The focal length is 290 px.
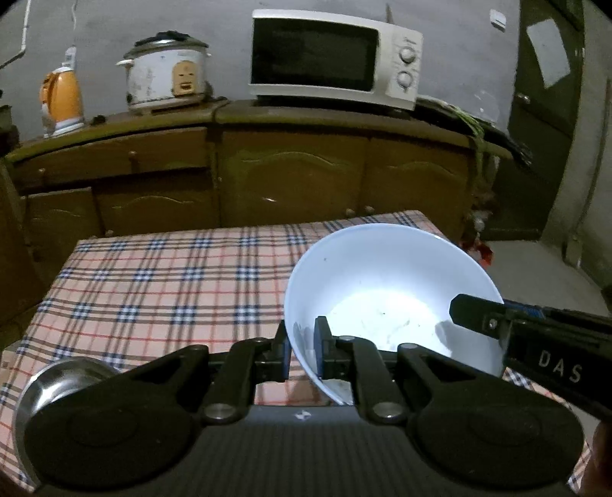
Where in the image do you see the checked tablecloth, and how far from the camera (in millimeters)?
(161, 283), 454 millimeters

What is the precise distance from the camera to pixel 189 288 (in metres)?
0.451

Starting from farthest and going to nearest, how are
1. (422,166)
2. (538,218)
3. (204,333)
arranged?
(538,218)
(422,166)
(204,333)

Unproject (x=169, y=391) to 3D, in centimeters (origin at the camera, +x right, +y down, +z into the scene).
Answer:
(-3.6, 3.4, 6.3)

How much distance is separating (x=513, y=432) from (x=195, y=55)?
37.15 inches

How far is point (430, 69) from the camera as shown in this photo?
0.934 m

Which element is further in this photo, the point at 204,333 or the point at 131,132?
the point at 131,132

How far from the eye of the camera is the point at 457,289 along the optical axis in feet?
0.559

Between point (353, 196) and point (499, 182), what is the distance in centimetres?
119.6

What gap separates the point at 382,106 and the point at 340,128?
17.2cm

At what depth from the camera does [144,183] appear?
64.6cm

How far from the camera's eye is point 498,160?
4.075 feet

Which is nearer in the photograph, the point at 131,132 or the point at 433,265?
the point at 433,265

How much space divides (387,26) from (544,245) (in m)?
2.059

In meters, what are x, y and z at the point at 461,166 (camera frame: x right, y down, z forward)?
(0.453, -0.276, 0.709)

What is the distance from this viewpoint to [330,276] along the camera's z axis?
0.595ft

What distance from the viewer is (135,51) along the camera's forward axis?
543 millimetres

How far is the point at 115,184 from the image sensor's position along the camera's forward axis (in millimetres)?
631
